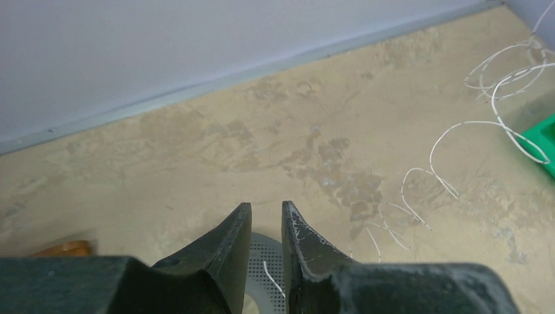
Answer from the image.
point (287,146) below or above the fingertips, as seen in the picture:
above
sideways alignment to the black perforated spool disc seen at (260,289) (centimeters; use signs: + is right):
-1.7
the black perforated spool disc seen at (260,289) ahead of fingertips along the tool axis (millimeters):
30
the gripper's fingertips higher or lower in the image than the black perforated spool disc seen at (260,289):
higher
